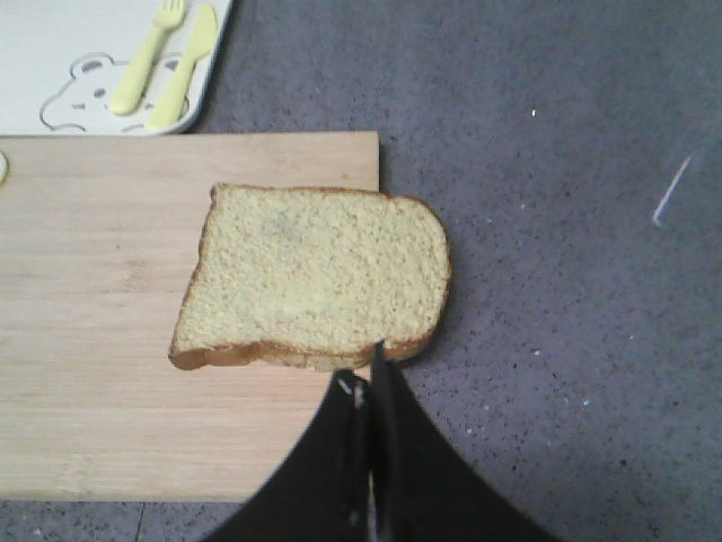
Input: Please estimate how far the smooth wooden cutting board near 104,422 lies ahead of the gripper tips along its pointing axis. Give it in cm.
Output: 13.4 centimetres
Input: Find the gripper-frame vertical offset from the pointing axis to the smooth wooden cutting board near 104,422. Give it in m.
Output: 0.104 metres down
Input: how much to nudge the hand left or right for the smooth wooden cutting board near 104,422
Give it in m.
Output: 0.130 metres left
